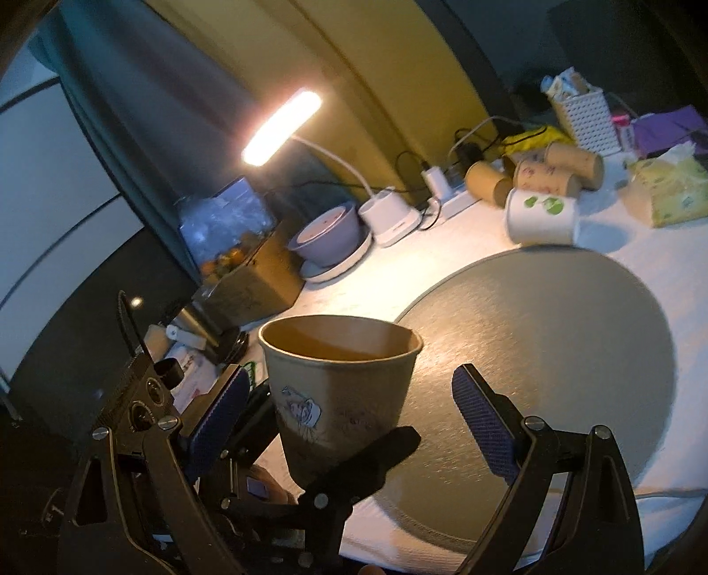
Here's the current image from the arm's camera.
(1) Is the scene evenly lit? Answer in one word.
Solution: No
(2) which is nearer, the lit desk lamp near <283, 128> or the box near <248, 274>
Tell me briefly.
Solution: The lit desk lamp.
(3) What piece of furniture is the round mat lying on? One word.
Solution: Table
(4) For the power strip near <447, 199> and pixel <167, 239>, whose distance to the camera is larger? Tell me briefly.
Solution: My answer is pixel <167, 239>.
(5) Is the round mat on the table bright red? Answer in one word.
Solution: Gray
